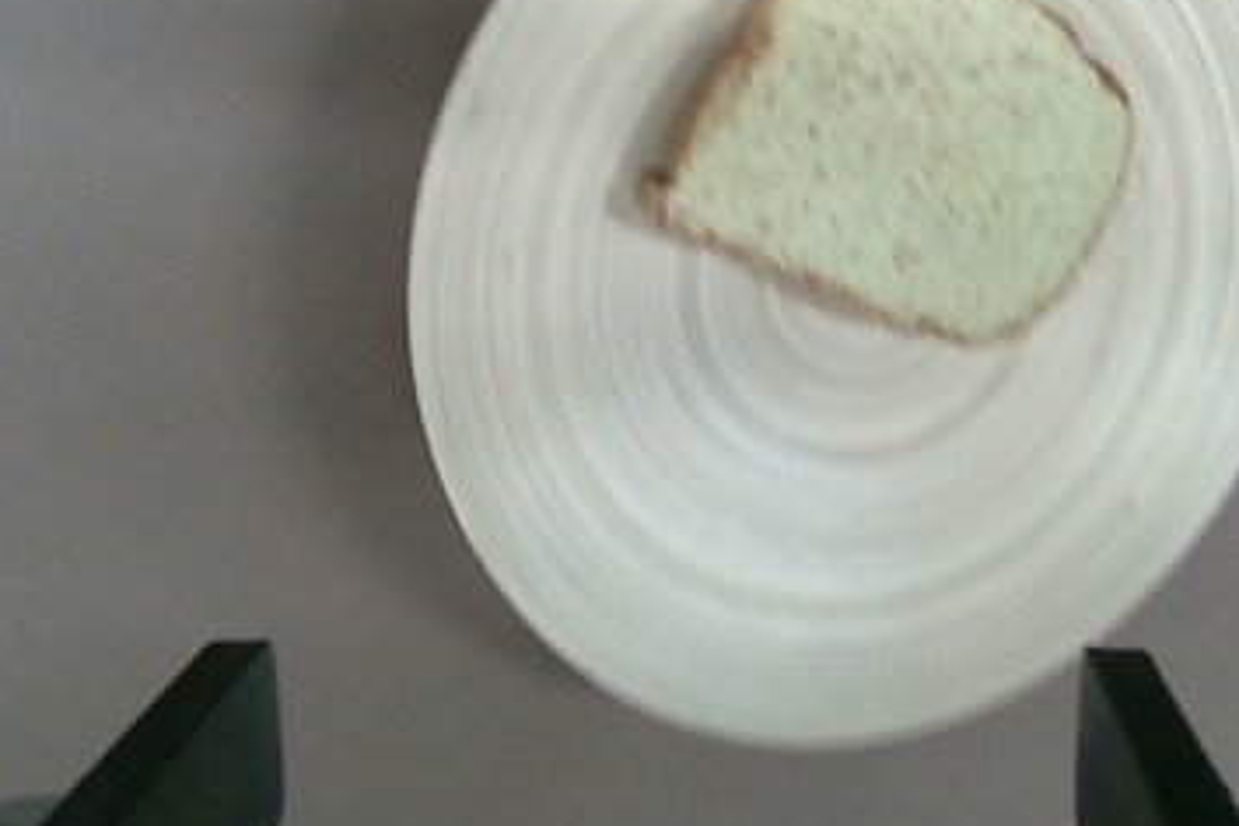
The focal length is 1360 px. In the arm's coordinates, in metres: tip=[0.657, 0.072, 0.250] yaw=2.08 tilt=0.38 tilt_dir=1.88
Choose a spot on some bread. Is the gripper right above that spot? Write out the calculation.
Bread: pixel (904, 138)
Going straight down, the gripper lands at: (426, 330)
Offset right in the picture ≈ 0.146 m
Offset up in the picture ≈ 0.043 m
Picture right, in the arm's axes = (cos(yaw), sin(yaw)) = (cos(2.08), sin(2.08)) = (-0.487, 0.873)
Picture up, in the arm's axes = (-sin(yaw), cos(yaw)) = (-0.873, -0.487)
Move = offset right · picture right + offset up · picture up = 0.146 · (-0.487, 0.873) + 0.043 · (-0.873, -0.487) = (-0.109, 0.107) m
Goal = tip + move = (0.657, 0.072) + (-0.109, 0.107) = (0.548, 0.179) m
Length of the move = √((-0.109)² + 0.107²) = 0.153 m
Lined up (within 0.02 m)? 0.153 ≥ 0.02, so no
